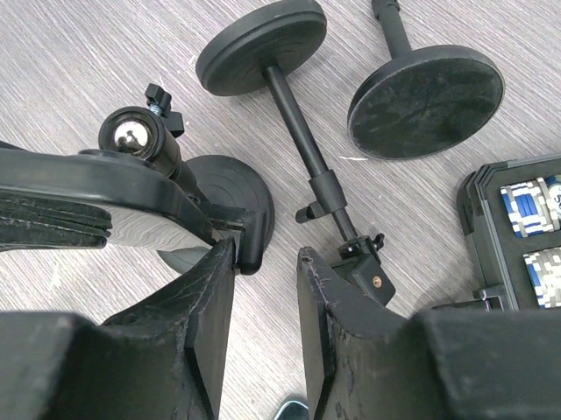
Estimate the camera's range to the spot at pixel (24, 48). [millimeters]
Depth: 388mm.
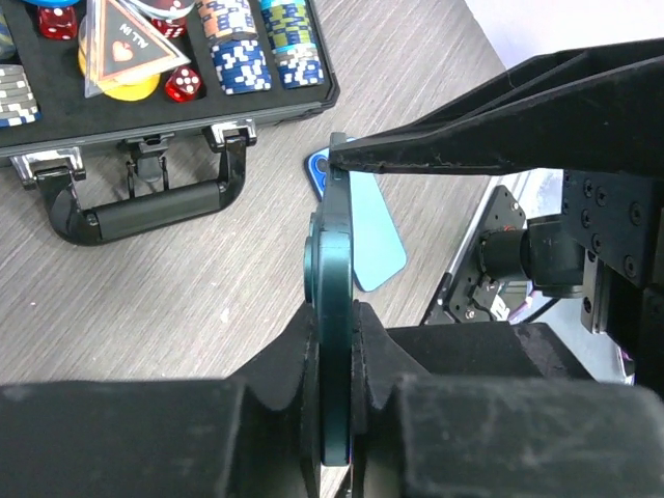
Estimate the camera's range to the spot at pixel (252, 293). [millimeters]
Depth: 384mm.
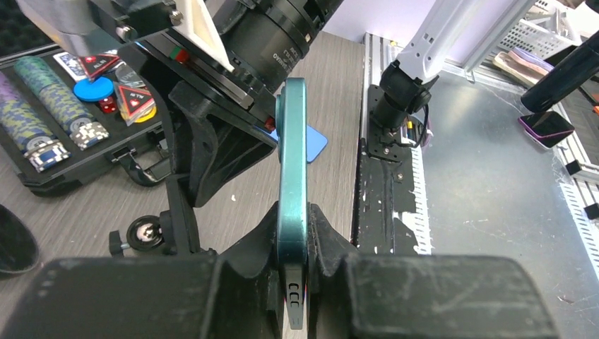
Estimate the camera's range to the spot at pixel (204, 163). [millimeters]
Depth: 196mm.
